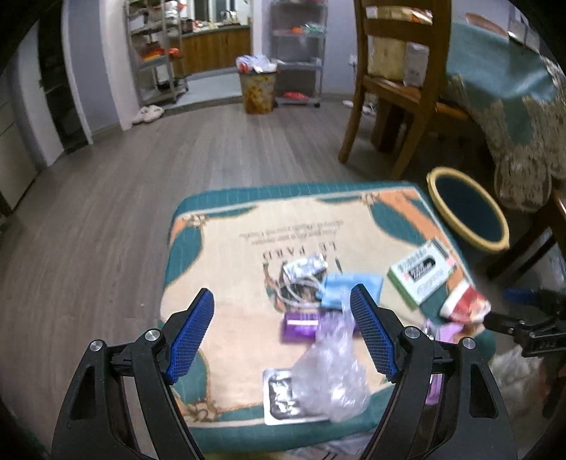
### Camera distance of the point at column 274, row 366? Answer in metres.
Estimated at 0.217 m.

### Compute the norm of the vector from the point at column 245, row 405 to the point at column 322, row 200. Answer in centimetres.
Estimated: 34.1 cm.

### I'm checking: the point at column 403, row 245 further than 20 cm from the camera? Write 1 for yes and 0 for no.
1

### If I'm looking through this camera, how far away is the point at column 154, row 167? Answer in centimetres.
I'd estimate 87.2 cm.

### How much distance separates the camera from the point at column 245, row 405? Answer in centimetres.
Looks like 18.3 cm.

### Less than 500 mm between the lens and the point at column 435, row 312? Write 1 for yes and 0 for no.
1

